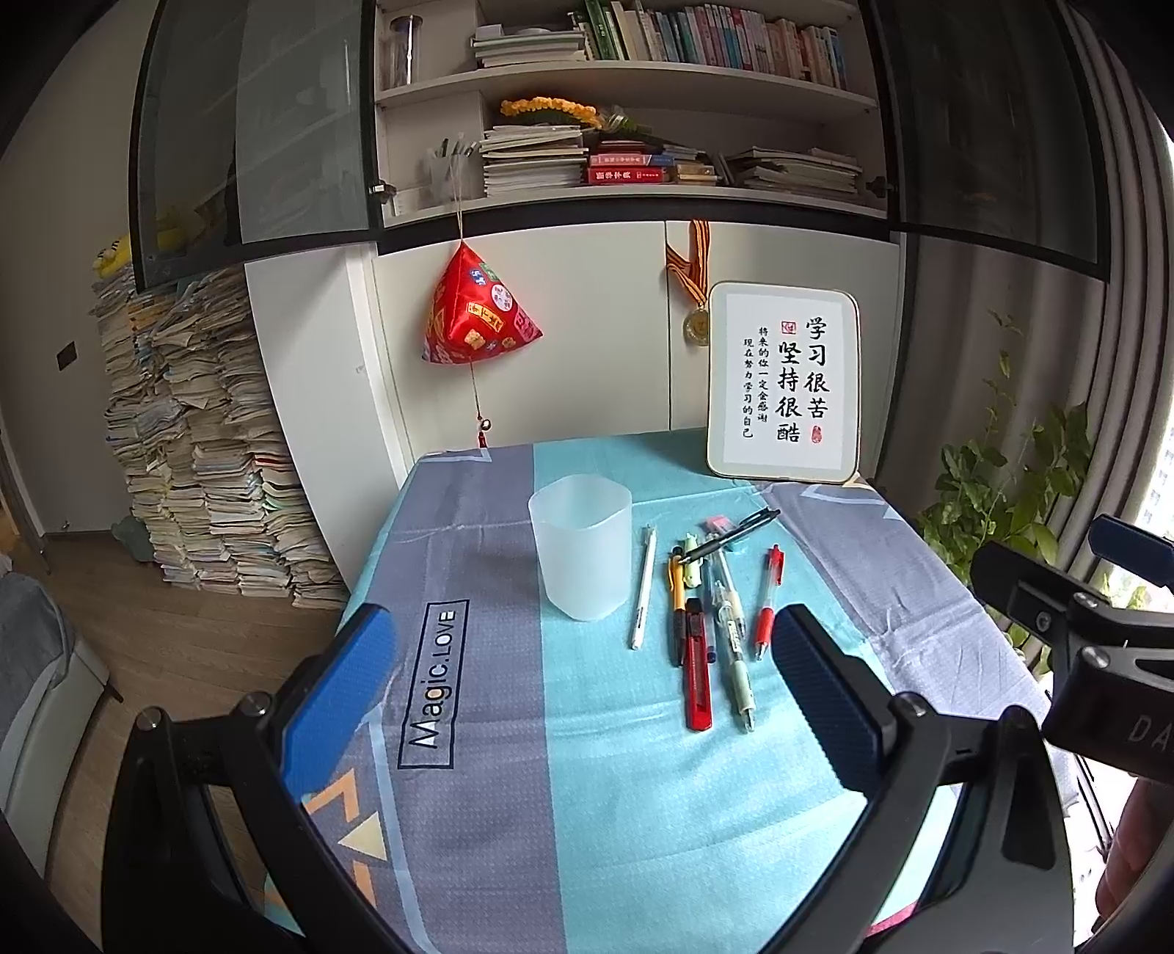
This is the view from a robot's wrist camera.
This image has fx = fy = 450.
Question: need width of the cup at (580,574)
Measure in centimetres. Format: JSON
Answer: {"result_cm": 7.0}

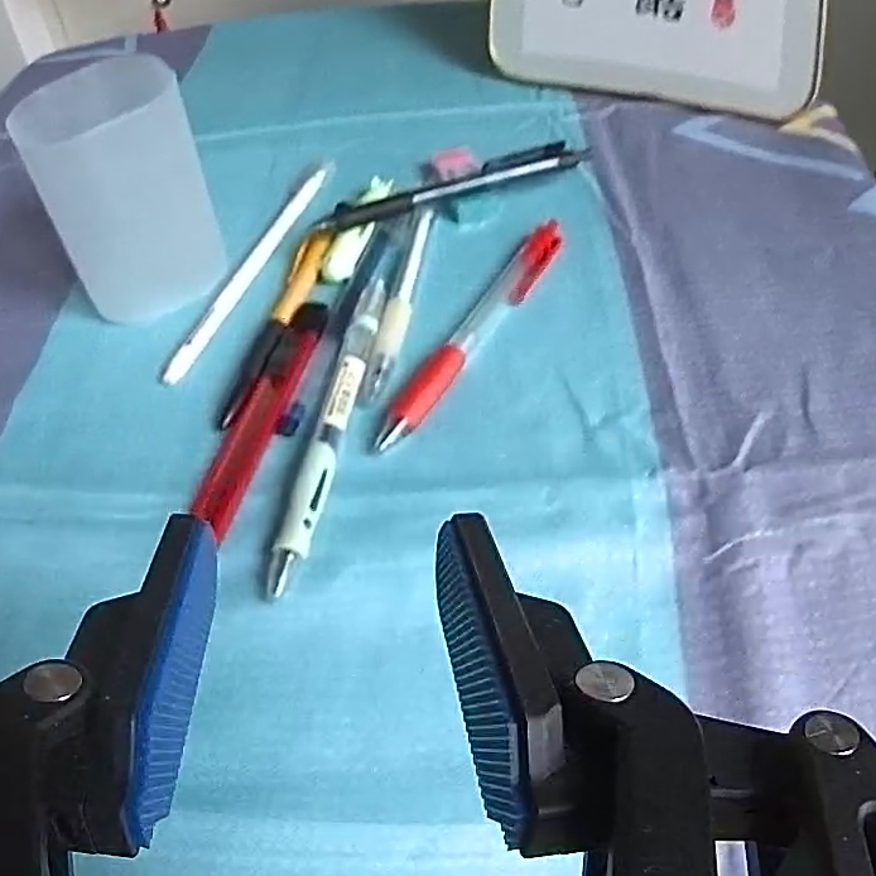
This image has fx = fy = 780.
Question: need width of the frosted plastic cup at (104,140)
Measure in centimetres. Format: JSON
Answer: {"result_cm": 6.4}

